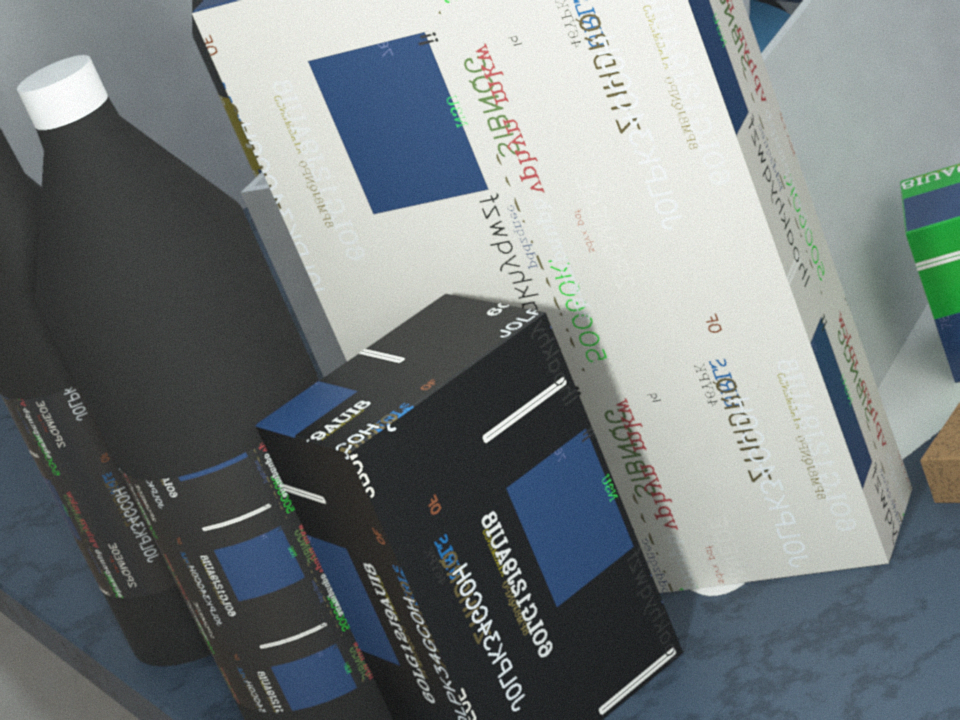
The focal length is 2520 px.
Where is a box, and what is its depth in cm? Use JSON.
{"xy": [472, 522], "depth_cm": 95.7}
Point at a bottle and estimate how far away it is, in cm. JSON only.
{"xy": [189, 392], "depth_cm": 96.2}
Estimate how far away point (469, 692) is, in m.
0.967
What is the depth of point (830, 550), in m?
1.038
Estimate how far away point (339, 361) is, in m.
1.235
